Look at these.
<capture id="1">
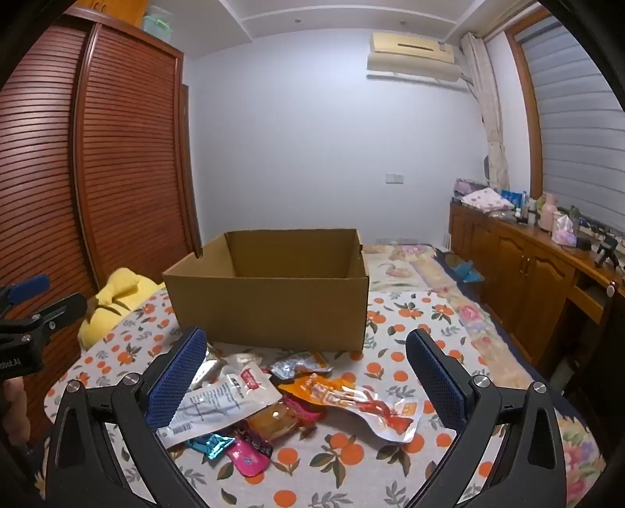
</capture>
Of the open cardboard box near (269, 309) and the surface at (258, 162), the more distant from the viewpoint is the surface at (258, 162).
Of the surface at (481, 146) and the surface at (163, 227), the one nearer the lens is the surface at (163, 227).
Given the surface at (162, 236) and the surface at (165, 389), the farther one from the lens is the surface at (162, 236).
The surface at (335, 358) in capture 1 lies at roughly 12.5 inches from the camera.
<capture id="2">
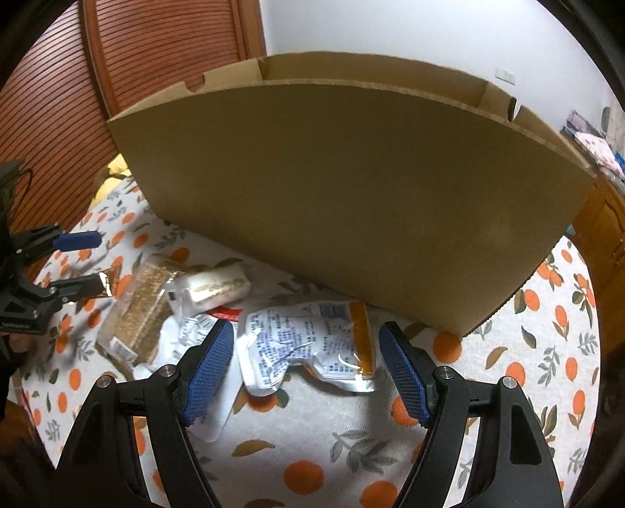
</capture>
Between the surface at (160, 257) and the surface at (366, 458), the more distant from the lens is the surface at (160, 257).
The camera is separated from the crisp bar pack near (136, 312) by 5.0 inches.
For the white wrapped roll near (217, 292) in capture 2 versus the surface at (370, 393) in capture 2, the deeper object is the white wrapped roll near (217, 292) in capture 2.
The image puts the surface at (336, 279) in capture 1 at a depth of 11.1 inches.
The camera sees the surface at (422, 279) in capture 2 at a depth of 4.0 inches.
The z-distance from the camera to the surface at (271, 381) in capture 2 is 4.1 inches.
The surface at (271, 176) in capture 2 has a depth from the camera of 3.8 inches.
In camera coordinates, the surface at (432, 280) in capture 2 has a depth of 3.9 inches.
